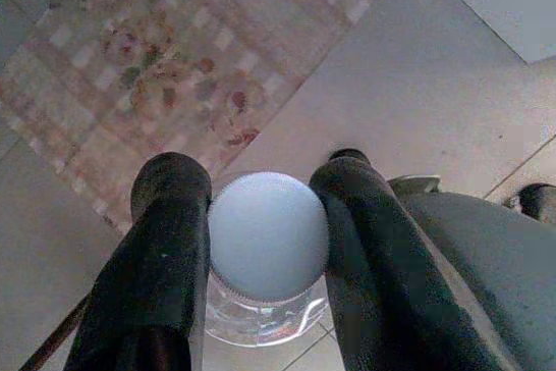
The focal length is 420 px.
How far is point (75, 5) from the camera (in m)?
0.692
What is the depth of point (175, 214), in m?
0.078
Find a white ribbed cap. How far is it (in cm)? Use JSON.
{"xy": [267, 218], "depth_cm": 8.7}
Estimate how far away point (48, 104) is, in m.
0.712
